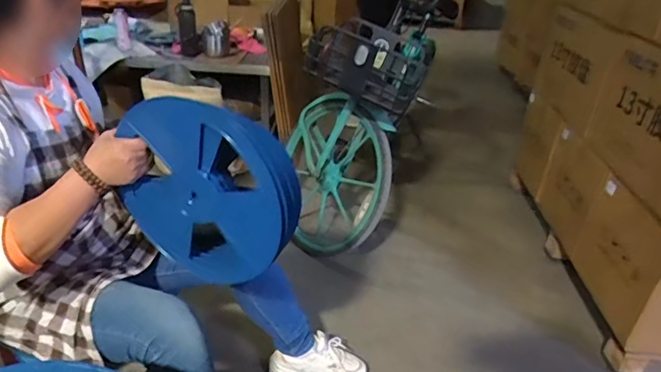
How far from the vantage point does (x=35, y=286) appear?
891 mm

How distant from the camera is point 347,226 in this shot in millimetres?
1845

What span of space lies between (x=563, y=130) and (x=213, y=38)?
1579mm

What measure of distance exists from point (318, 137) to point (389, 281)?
0.61 meters

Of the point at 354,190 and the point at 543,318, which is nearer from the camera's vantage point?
the point at 543,318

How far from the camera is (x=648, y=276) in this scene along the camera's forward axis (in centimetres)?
129.6

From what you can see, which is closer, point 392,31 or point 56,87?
point 56,87

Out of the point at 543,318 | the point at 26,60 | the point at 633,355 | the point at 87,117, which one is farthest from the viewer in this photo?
the point at 543,318

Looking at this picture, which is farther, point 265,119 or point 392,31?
point 265,119

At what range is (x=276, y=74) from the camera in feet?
7.08

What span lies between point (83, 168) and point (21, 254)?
0.16 metres

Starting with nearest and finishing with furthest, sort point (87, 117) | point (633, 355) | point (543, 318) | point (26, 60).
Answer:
point (26, 60) < point (87, 117) < point (633, 355) < point (543, 318)

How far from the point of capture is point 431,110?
2.65m

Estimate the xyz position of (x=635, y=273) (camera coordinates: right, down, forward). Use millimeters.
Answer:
(824, 237, 1296)

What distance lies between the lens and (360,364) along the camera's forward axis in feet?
4.19

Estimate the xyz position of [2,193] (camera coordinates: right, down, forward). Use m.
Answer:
(-0.522, 0.012, 0.762)

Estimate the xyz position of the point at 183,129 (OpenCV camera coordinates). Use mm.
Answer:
(-222, -86, 724)

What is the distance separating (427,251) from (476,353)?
1.681 feet

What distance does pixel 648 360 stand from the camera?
131.4cm

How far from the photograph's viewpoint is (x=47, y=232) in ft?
2.44

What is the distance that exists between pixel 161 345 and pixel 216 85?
4.502 ft

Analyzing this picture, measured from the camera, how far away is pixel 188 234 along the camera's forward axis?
0.82 meters

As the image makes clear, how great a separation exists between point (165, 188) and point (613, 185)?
1319mm
